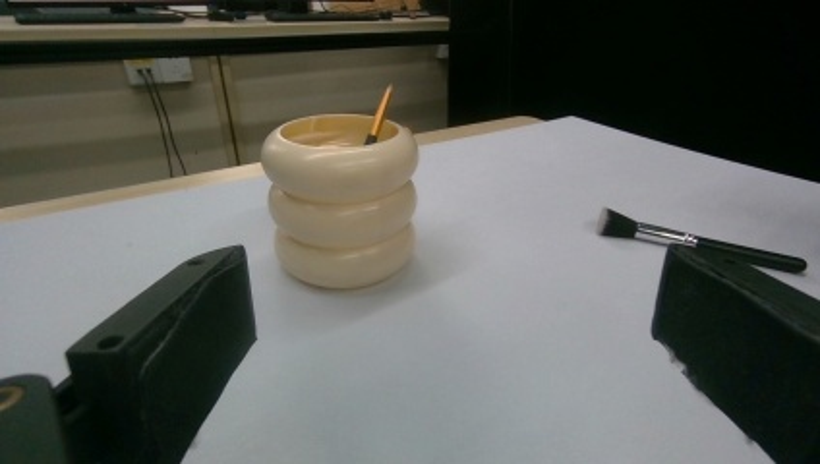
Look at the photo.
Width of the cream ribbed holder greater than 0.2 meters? No
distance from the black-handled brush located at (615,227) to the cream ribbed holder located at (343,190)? A straight line from the black-handled brush located at (615,227) to the cream ribbed holder located at (343,190) would be 0.240 meters long.
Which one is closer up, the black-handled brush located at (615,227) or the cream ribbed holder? In the depth comparison of the black-handled brush located at (615,227) and the cream ribbed holder, the closer one is the cream ribbed holder.
